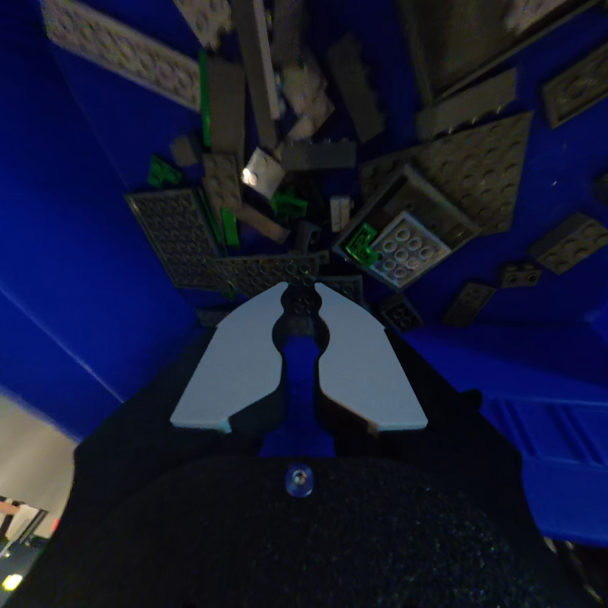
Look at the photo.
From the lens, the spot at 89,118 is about 12.5 cm away.
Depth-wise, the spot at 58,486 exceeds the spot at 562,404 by 44.6 cm.
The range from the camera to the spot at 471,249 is 13.4 cm.
